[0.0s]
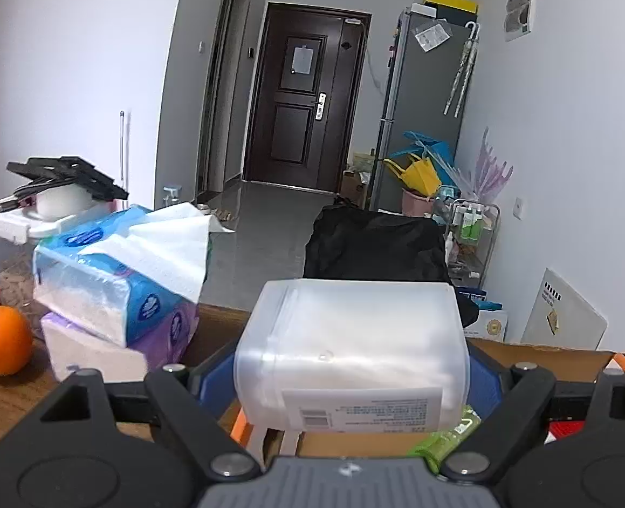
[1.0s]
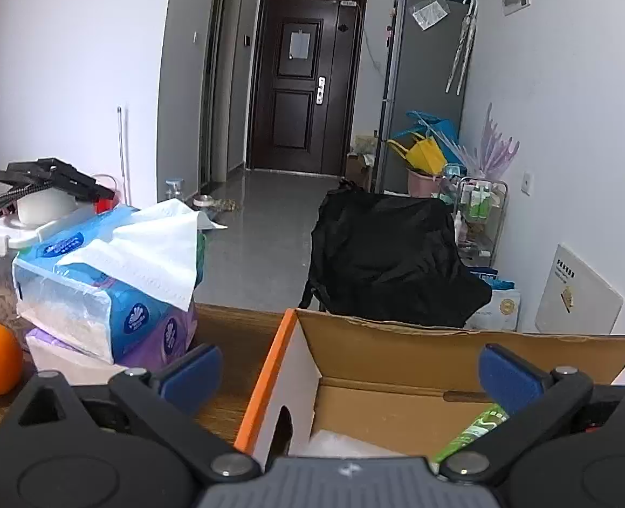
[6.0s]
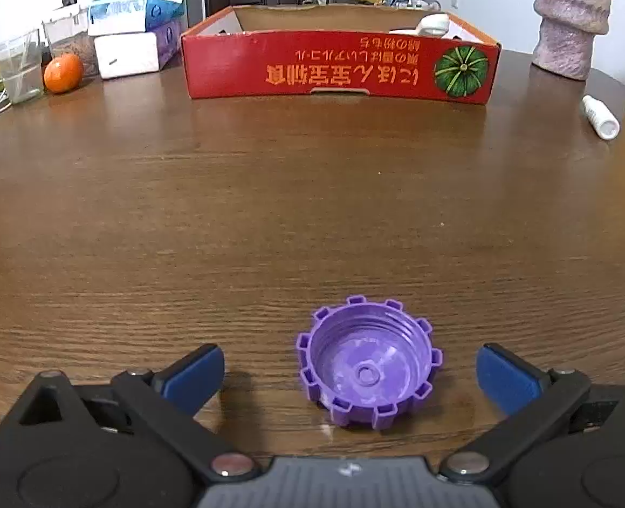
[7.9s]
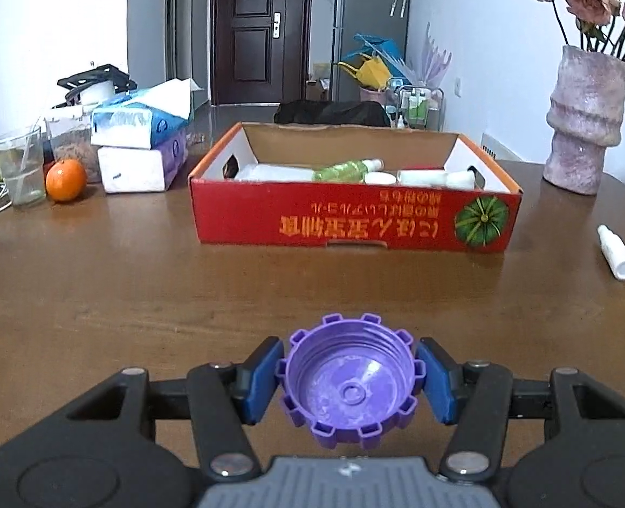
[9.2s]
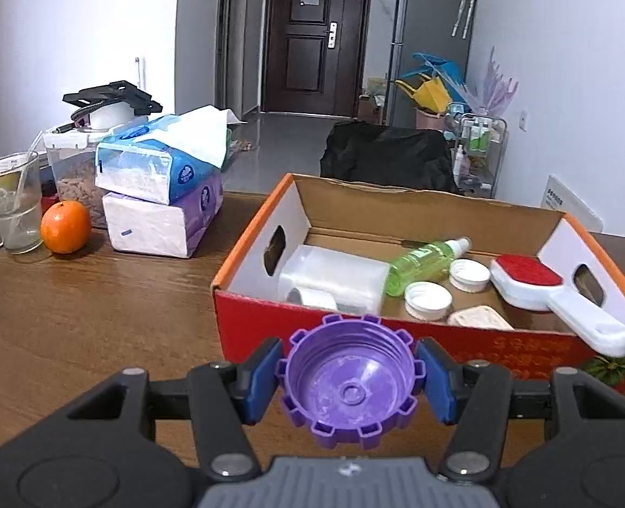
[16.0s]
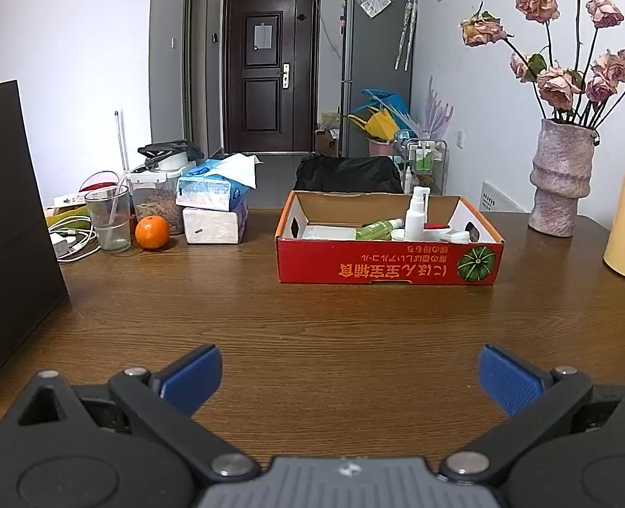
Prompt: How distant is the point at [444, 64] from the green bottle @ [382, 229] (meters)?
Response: 1.99

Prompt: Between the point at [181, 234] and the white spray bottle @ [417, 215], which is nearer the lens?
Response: white spray bottle @ [417, 215]

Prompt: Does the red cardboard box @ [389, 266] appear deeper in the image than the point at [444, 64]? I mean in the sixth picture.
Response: Nope.

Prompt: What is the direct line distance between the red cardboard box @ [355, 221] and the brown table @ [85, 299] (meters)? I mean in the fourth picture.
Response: 0.27

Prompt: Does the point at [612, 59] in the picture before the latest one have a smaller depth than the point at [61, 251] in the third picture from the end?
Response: Nope.

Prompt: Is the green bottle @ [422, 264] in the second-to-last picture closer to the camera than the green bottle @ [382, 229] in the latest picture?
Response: Yep.

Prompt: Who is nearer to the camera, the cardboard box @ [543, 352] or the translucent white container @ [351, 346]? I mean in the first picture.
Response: translucent white container

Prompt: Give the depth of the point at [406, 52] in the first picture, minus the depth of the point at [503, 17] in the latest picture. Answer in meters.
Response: 1.15

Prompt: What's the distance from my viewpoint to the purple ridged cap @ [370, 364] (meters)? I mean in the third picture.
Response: 0.15

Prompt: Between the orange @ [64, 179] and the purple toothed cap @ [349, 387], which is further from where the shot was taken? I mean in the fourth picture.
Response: orange

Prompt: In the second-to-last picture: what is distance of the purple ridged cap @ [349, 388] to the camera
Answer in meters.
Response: 0.14

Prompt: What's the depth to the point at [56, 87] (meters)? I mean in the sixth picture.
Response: 2.50

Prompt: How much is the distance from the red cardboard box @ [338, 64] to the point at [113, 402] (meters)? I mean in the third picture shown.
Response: 0.37

